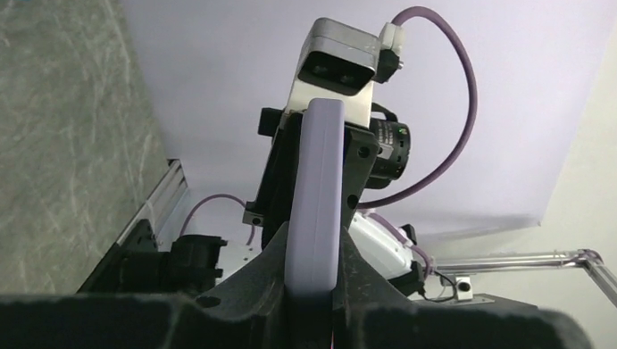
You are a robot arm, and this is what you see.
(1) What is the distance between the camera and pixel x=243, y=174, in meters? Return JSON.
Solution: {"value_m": 0.839}
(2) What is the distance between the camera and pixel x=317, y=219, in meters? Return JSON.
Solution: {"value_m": 0.108}
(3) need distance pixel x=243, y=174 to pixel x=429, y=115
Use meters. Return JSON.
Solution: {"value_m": 0.409}
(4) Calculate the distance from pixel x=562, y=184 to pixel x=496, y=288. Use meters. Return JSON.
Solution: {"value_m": 0.350}
